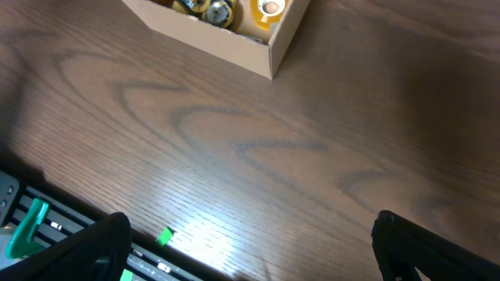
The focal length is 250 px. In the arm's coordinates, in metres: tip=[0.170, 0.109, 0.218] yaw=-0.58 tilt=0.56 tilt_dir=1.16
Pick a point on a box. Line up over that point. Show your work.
Box: at (258, 55)
Going straight down, the gripper lands at: (267, 188)
Offset right in the image ≈ -0.007 m
Offset up in the image ≈ 0.144 m
Image right, in the arm's axes = (cos(yaw), sin(yaw)) = (cos(-0.58), sin(-0.58)) = (0.836, -0.548)
Image up, in the arm's axes = (-sin(yaw), cos(yaw)) = (0.548, 0.836)
Move = offset right * image right + offset up * image up = -0.007 * (0.836, -0.548) + 0.144 * (0.548, 0.836) = (0.073, 0.124) m
Target = tip + move = (0.170, 0.109) + (0.073, 0.124) = (0.243, 0.233) m
Length of the move = sqrt(0.073^2 + 0.124^2) = 0.144 m
Lined up before moving (within 0.02 m)? 0.144 >= 0.02, so no
